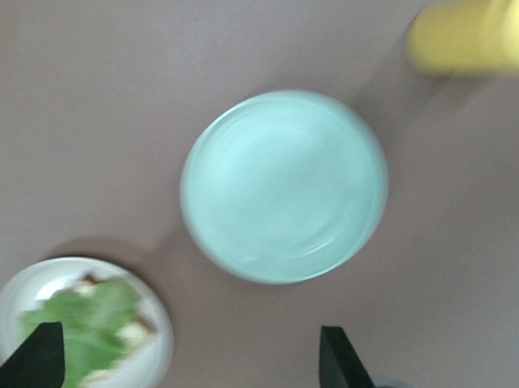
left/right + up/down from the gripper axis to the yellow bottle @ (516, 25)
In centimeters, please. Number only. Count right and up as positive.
18.4, 13.8
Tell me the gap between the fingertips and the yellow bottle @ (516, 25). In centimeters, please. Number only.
25.4
